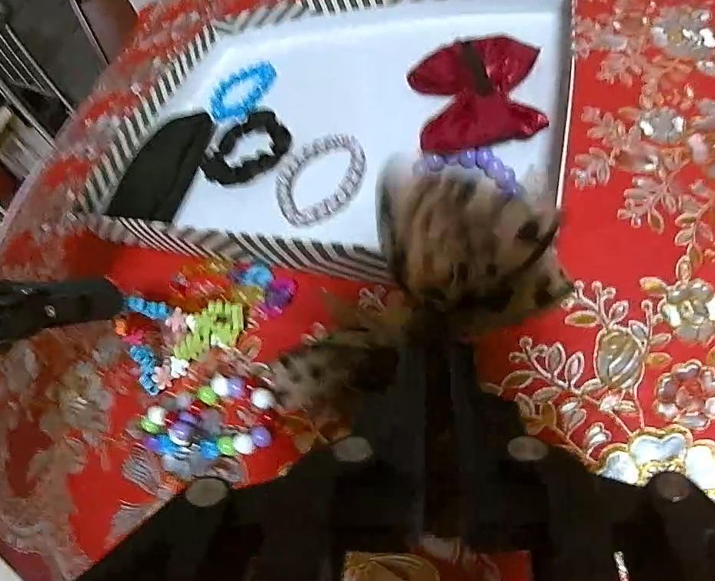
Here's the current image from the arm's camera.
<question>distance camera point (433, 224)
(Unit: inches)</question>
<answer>5.3</answer>
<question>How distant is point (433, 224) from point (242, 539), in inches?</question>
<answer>3.9</answer>
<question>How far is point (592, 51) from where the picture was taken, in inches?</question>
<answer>9.5</answer>
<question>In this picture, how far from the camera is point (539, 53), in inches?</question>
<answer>9.9</answer>
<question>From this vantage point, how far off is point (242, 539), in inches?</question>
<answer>2.9</answer>
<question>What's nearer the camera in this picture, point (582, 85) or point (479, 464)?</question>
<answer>point (479, 464)</answer>
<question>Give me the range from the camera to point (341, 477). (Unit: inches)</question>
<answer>3.1</answer>
